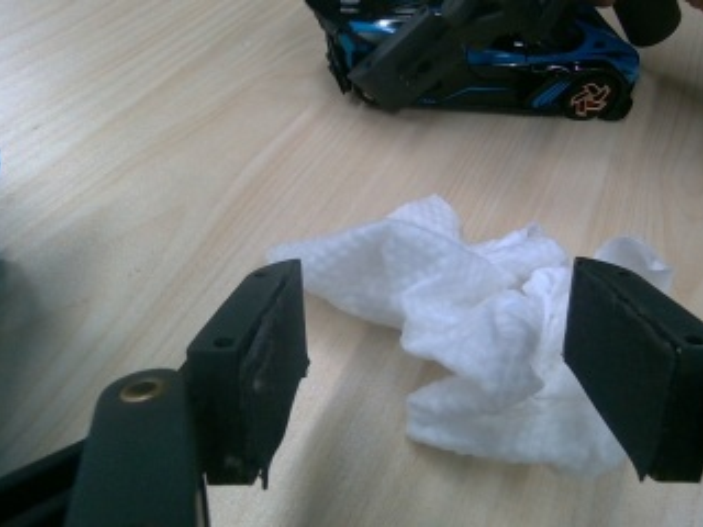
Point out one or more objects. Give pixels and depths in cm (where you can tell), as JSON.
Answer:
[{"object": "car", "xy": [497, 55], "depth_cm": 18.8}, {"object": "crumpled white wipe", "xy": [497, 319]}]

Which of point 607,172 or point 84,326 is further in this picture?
point 607,172

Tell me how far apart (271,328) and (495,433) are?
0.058 metres

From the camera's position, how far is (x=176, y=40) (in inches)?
8.93

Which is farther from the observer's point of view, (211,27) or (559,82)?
(211,27)

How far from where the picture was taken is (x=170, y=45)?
0.225m

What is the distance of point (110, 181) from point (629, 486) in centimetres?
19.2

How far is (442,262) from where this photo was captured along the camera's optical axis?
0.106 meters

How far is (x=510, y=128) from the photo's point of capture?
0.656ft

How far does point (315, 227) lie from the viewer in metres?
0.168

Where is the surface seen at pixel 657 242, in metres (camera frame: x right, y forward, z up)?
(0.113, 0.167, 0.008)

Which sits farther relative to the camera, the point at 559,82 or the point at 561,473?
the point at 559,82

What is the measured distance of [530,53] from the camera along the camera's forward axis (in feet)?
0.623

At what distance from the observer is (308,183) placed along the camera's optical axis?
0.179 metres

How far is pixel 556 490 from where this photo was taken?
0.121 m

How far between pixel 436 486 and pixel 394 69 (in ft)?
0.478

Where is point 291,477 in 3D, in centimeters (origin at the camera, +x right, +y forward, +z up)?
(-1.5, 12.3, -5.5)

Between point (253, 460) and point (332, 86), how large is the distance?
6.99 inches
